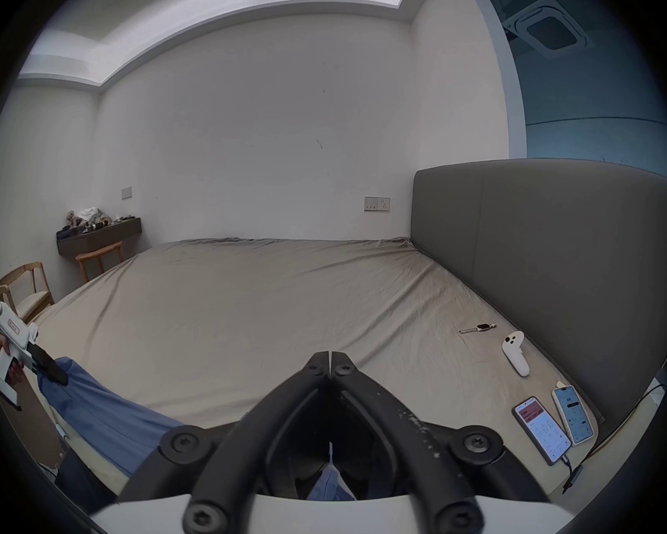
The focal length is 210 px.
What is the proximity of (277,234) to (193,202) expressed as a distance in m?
0.728

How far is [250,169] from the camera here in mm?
1275

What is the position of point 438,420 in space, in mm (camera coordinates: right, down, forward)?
(180, 267, 274)

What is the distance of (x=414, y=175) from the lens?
1309mm

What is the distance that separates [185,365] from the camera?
1.211 ft

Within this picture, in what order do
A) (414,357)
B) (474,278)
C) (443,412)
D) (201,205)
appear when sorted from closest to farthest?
(443,412) → (414,357) → (474,278) → (201,205)

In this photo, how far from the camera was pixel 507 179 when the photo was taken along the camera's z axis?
473mm

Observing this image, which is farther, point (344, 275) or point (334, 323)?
point (344, 275)

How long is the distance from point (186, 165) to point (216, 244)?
0.689m

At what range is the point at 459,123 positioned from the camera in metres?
0.875

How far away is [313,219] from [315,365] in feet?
4.516

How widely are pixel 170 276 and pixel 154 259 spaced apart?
446mm

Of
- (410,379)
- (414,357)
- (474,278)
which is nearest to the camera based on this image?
(410,379)

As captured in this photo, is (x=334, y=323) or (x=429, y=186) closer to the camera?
(x=334, y=323)

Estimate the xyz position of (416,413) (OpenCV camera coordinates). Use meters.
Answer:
(0.145, 0.257, 0.293)

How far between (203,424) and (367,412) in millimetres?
375

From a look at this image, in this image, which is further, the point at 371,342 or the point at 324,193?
the point at 324,193

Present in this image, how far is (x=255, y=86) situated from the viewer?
3.459 ft

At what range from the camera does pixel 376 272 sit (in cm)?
90.6

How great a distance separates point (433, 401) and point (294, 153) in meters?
1.439

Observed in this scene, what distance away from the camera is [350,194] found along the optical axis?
53.39 inches

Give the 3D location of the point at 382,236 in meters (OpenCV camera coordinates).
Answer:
(0.351, -0.216, 1.460)

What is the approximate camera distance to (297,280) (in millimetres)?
823
